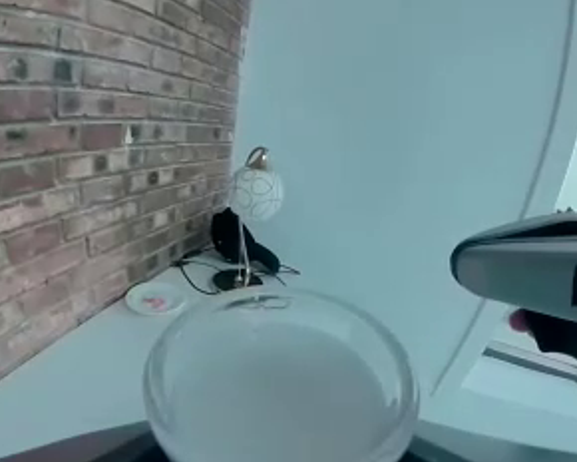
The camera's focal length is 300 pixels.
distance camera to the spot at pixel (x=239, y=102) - 1.04 m.
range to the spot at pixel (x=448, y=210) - 0.94 m.
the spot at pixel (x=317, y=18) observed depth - 0.90 m.
